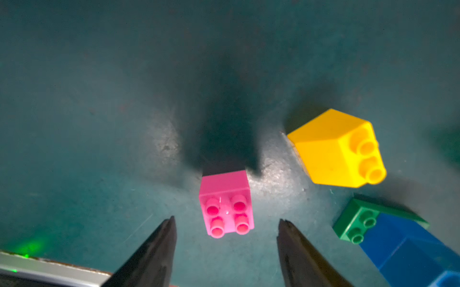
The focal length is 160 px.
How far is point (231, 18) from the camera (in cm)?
8.3
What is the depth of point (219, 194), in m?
0.096
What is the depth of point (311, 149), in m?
0.090
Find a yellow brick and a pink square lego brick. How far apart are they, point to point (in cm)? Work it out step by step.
Yellow brick: at (336, 144), depth ≈ 7.9 cm
Pink square lego brick: at (224, 196), depth ≈ 9.7 cm
Offset across the image ≈ 6.3 cm
Depth offset = 9.7 - 7.9 = 1.8 cm
Distance = sqrt(offset across the image^2 + depth offset^2) = sqrt(6.3^2 + 1.8^2) = 6.6 cm
